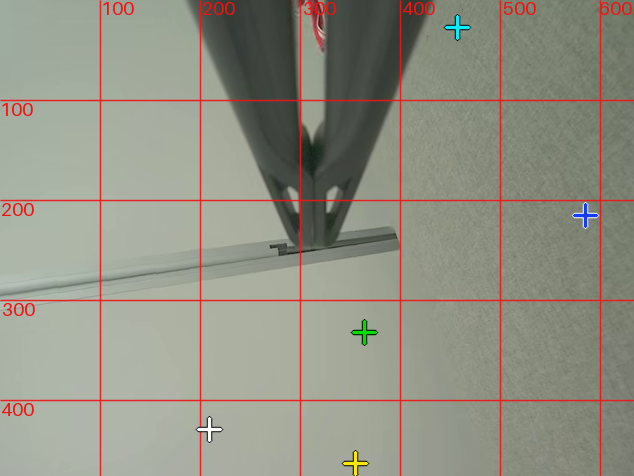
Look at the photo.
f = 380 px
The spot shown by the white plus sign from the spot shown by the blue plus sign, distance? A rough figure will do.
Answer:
about 597 mm
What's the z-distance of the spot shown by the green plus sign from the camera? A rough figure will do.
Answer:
about 691 mm
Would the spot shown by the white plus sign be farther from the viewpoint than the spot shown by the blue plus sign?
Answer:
yes
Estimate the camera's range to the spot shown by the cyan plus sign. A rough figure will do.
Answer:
about 273 mm
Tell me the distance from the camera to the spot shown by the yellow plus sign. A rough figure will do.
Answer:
about 580 mm
